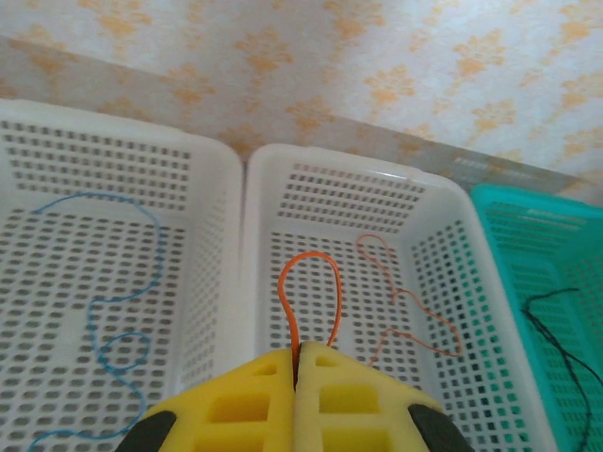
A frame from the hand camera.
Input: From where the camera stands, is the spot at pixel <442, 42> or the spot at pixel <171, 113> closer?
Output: the spot at pixel <442, 42>
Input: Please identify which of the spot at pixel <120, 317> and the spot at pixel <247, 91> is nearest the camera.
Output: the spot at pixel <120, 317>
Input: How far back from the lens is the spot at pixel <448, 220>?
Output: 440 millimeters
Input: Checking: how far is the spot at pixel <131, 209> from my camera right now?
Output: 402 millimeters
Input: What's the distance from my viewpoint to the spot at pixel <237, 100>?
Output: 424 millimeters
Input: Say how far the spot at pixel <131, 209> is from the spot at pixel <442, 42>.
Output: 368 millimeters
